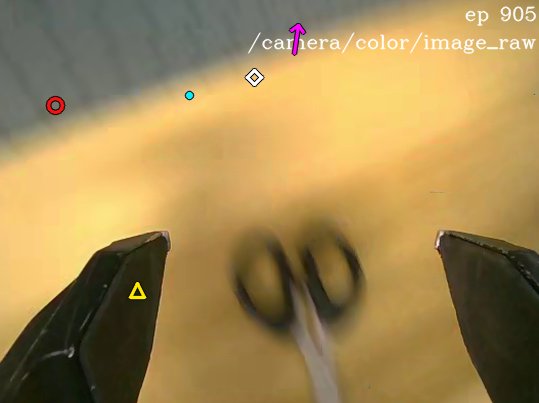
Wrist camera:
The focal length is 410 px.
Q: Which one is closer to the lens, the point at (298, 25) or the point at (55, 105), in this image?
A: The point at (55, 105)
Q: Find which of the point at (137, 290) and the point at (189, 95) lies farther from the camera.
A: The point at (189, 95)
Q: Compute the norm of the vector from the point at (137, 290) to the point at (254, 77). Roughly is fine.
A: 9 inches
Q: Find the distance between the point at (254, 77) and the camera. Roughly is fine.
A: 11 inches
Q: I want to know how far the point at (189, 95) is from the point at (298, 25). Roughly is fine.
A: 3 inches
